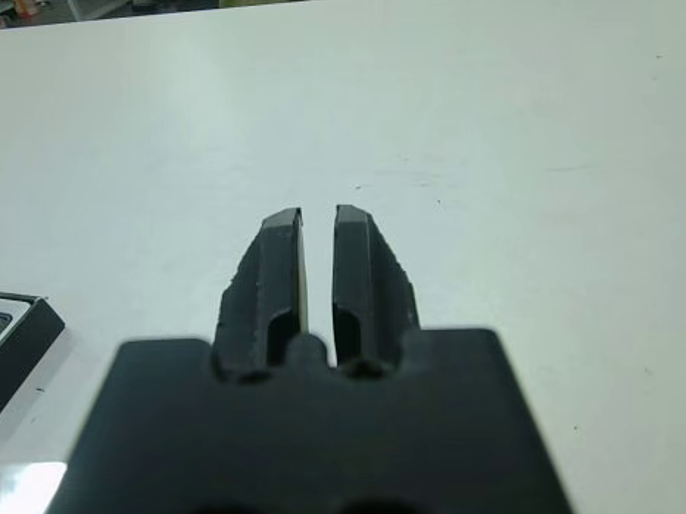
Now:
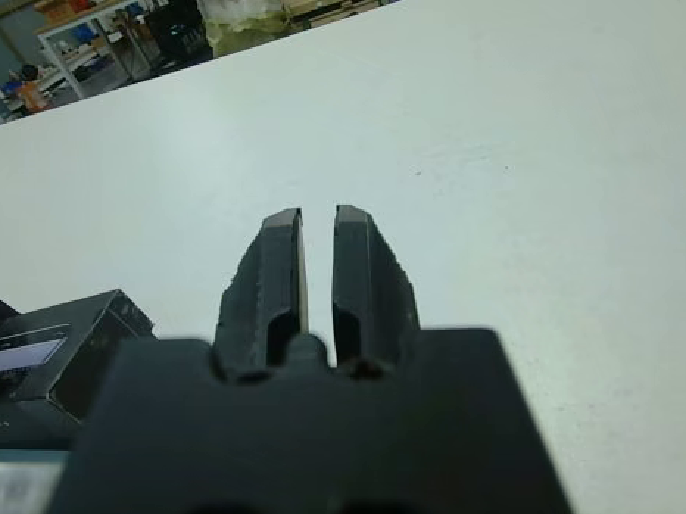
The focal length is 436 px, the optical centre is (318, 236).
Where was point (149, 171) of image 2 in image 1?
[102, 120]
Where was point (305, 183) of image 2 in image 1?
[248, 169]
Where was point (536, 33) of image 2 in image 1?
[514, 60]
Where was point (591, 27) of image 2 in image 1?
[565, 67]
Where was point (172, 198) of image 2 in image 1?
[116, 155]
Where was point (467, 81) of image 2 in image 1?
[433, 97]
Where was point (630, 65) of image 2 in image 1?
[586, 117]
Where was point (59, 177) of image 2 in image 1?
[12, 105]
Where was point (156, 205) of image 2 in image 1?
[98, 159]
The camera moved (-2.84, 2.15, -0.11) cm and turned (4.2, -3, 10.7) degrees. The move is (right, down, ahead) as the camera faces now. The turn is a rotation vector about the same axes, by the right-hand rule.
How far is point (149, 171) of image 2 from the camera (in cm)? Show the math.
In image 1: (102, 120)
Lens distortion: small
Corrected for the turn = (102, 120) rotated by (-4.2, 3, -10.7) degrees = (118, 194)
Shift in x = 118 - 149 = -31 px
Pixels from centre = 118 - 318 = -200 px
Depth = (focal length * move right - pixels from centre * move ahead) / shift = (436 * (-2.84) - (-200) * (-0.11)) / (-31) = (-1238.24 - 22) / (-31) = -1260.24 / (-31) = 40.7 cm
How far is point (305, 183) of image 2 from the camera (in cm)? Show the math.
In image 1: (248, 169)
Lens distortion: small
Corrected for the turn = (248, 169) rotated by (-4.2, 3, -10.7) degrees = (263, 213)
Shift in x = 263 - 305 = -42 px
Pixels from centre = 263 - 318 = -55 px
Depth = (focal length * move right - pixels from centre * move ahead) / shift = (436 * (-2.84) - (-55) * (-0.11)) / (-42) = (-1238.24 - 6.05) / (-42) = -1244.29 / (-42) = 29.6 cm
